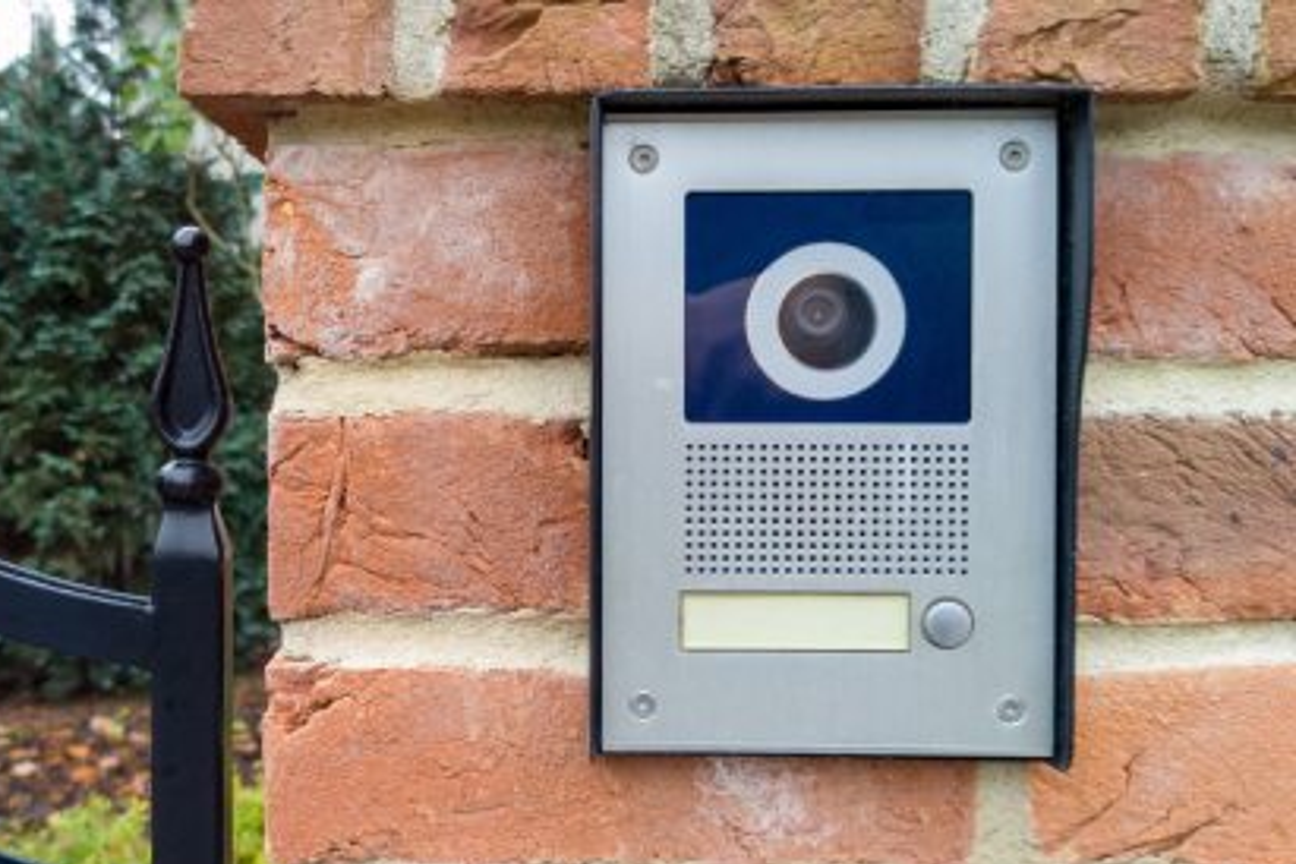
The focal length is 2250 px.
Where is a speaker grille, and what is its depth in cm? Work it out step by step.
Position in the image: (827, 509)
Edge pixels: (685, 512), (966, 509)
Apparent size = √((966 - 685)² + (512 - 509)²) = 281 px
Actual size ≈ 8.7 cm
Depth = focal length × actual size / apparent size = 2250 × 8.7 / 281 = 69.7 cm
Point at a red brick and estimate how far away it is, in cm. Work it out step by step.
Position in the image: (556, 789)
Edge pixels: (266, 752), (972, 827)
Apparent size = √((972 - 266)² + (827 - 752)²) = 710 px
Actual size ≈ 22.5 cm
Depth = focal length × actual size / apparent size = 2250 × 22.5 / 710 = 71.3 cm
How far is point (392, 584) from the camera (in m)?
0.71
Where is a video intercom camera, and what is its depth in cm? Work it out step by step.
Position in the image: (834, 417)
Edge pixels: (821, 752), (852, 89)
Apparent size = √((852 - 821)² + (752 - 89)²) = 664 px
Actual size ≈ 20.5 cm
Depth = focal length × actual size / apparent size = 2250 × 20.5 / 664 = 69.5 cm
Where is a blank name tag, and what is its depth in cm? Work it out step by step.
Position in the image: (793, 622)
Edge pixels: (679, 622), (909, 622)
Apparent size = 909 - 679 = 230 px
Actual size ≈ 7.2 cm
Depth = focal length × actual size / apparent size = 2250 × 7.2 / 230 = 70.4 cm
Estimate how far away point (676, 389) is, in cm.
69.4
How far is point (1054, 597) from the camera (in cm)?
69.4
